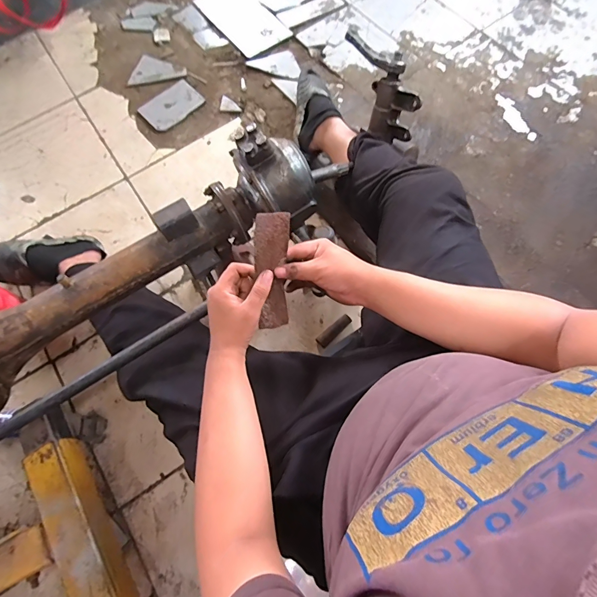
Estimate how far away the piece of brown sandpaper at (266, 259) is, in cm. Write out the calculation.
Endpoints: (271, 213), (271, 329)
Actual span ≈ 16.7 cm
Span in the image = 329 − 213 = 116 px
Focal length ≈ 360 px
Depth = focal length × actual span / span in the image = 360 × 16.7 / 116 = 51.8 cm
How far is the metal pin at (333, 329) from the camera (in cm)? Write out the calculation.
Endpoints: (317, 346), (348, 316)
Actual span ≈ 11.0 cm
Span in the image = √((348 − 317)² + (346 − 316)²) = 43 px
Depth = focal length × actual span / span in the image = 360 × 11.0 / 43 = 92.1 cm
